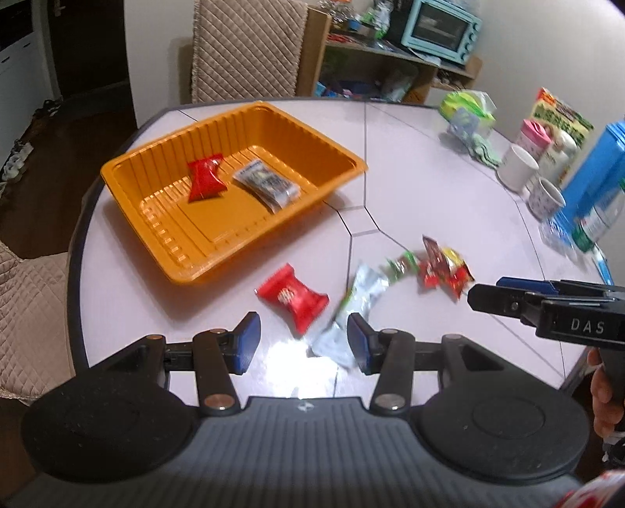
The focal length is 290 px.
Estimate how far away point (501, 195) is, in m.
0.525
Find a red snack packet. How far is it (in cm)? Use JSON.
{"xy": [304, 304], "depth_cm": 27.8}
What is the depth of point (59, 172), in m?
1.310
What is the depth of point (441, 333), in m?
0.307
